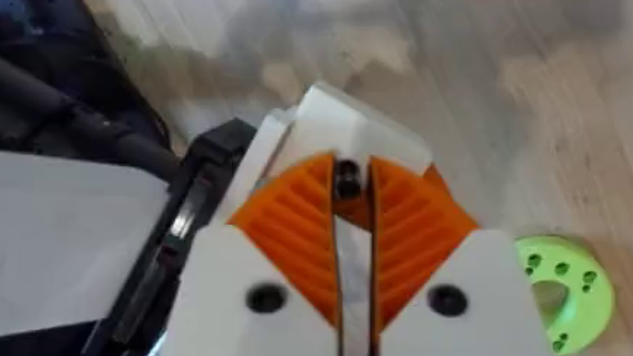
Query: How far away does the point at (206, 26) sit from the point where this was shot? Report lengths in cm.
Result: Depth: 37.3 cm.
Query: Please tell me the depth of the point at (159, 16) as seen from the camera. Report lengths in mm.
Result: It's about 377 mm away.
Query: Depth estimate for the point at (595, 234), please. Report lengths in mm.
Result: Roughly 360 mm from the viewpoint.
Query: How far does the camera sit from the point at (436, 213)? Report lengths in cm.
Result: Depth: 14.2 cm.
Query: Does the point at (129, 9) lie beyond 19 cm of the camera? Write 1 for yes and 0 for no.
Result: 1
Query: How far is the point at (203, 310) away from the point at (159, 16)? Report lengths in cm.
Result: Approximately 31.2 cm.
